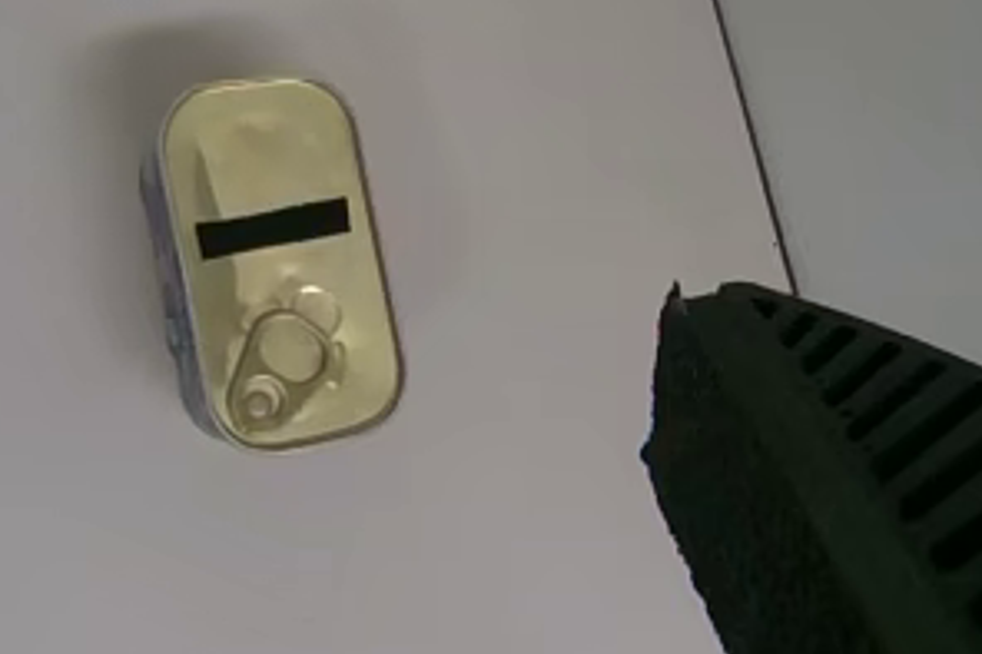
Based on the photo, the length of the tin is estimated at 10 centimeters.
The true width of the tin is 6 centimeters.
